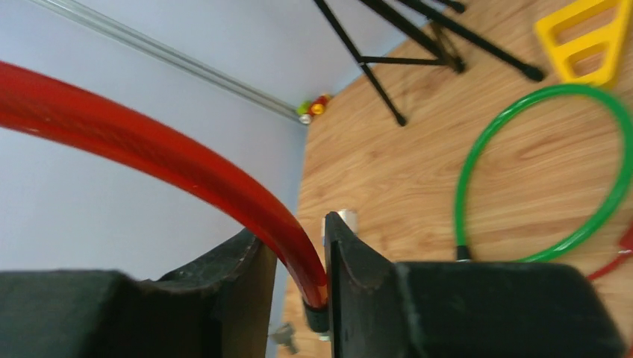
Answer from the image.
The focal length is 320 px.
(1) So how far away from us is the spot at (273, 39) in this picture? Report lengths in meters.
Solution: 0.742
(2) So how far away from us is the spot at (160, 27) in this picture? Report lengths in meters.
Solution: 0.758
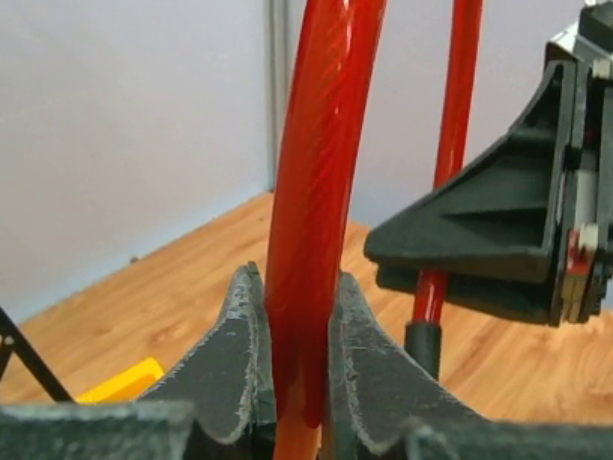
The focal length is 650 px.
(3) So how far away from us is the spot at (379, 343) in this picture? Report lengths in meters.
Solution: 0.104
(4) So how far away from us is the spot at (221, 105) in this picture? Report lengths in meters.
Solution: 0.959
